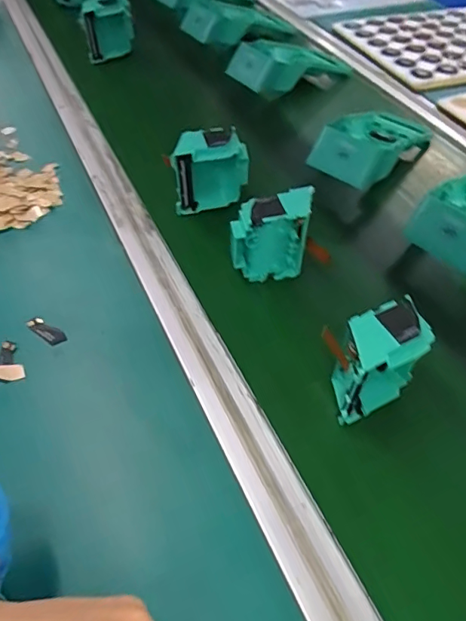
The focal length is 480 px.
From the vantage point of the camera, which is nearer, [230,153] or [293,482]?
[293,482]

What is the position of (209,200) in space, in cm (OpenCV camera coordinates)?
(-2.6, -12.0, 52.1)

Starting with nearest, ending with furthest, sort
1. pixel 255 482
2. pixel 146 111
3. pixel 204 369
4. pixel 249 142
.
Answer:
pixel 255 482 < pixel 204 369 < pixel 249 142 < pixel 146 111

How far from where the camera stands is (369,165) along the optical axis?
20.26 inches

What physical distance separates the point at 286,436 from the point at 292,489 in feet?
0.256

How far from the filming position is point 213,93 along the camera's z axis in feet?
2.778

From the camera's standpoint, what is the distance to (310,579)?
0.940 feet

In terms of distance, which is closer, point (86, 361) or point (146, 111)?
point (86, 361)

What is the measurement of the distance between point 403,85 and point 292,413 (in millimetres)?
549

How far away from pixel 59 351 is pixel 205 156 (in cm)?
22.8

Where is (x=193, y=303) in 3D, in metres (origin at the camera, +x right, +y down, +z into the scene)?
(-0.035, -0.006, 0.426)

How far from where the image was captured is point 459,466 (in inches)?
16.12

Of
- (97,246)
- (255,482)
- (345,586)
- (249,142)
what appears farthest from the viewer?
(249,142)

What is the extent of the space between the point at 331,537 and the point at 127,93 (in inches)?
31.51

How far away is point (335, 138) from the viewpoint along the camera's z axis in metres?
0.519

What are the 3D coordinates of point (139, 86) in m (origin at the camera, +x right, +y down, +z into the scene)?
(-0.164, -0.393, 0.839)

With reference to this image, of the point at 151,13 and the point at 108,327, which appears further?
the point at 151,13

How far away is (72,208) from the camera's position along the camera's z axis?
1.665 feet

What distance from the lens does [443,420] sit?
408 millimetres

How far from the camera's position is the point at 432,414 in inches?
16.07

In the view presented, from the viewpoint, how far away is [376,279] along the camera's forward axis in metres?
0.461

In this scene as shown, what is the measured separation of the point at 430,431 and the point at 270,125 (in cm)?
49.3
